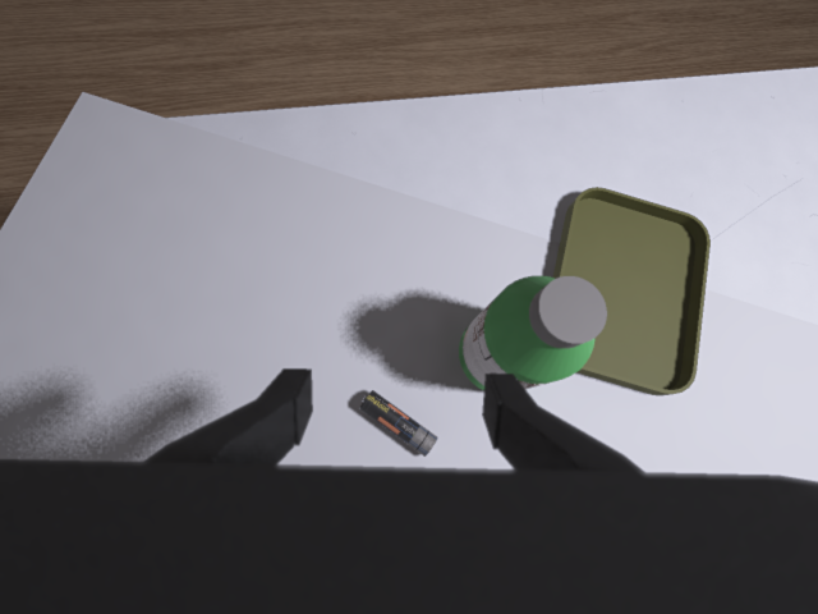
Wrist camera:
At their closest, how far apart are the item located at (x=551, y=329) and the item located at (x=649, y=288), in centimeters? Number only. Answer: 0.3
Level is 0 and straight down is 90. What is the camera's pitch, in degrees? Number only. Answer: 74
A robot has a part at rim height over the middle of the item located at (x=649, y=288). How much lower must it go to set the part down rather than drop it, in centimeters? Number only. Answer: 1.2
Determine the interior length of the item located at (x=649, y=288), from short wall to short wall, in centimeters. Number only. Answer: 12.8
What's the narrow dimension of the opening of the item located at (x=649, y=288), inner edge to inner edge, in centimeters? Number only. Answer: 9.6
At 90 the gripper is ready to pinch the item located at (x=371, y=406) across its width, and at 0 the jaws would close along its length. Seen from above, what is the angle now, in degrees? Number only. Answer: 34
